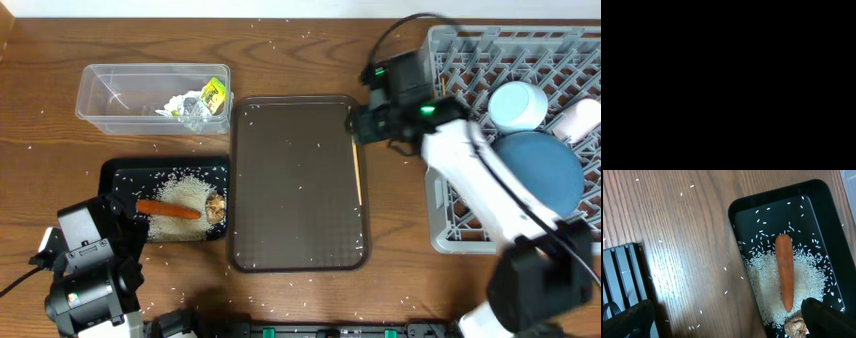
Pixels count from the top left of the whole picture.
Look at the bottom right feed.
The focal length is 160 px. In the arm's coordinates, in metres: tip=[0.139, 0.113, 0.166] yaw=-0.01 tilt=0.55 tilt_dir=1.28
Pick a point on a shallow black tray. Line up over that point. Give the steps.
Shallow black tray: at (826, 208)
Where the gripper would land: (710, 277)
Offset right in the picture: about 0.202 m
Offset up in the picture: about 0.123 m
Picture right, in the arm's axes = (cos(yaw), sin(yaw)) = (cos(-0.01), sin(-0.01)) = (1.000, -0.010)
Picture up, in the arm's axes = (-sin(yaw), cos(yaw)) = (0.010, 1.000)
Move = offset right * picture right + offset up * picture up = 0.202 * (1.000, -0.010) + 0.123 * (0.010, 1.000) = (0.203, 0.121) m
New position = tip + move = (0.139, 0.113) + (0.203, 0.121) = (0.342, 0.234) m
Distance to move = sqrt(0.203^2 + 0.121^2) = 0.236 m
Lined up before moving (within 0.02 m)? 0.236 >= 0.02, so no
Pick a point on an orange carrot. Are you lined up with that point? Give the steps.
Orange carrot: at (785, 278)
Where the gripper would land: (710, 277)
Offset right in the picture: about 0.125 m
Offset up in the picture: about 0.000 m
Picture right, in the arm's axes = (cos(yaw), sin(yaw)) = (cos(-0.01), sin(-0.01)) = (1.000, -0.010)
Picture up, in the arm's axes = (-sin(yaw), cos(yaw)) = (0.010, 1.000)
Move = offset right * picture right + offset up * picture up = 0.125 * (1.000, -0.010) + 0.000 * (0.010, 1.000) = (0.125, -0.001) m
New position = tip + move = (0.139, 0.113) + (0.125, -0.001) = (0.264, 0.112) m
Distance to move = sqrt(0.125^2 + (-0.001)^2) = 0.125 m
Lined up (within 0.02 m)? 0.125 >= 0.02, so no
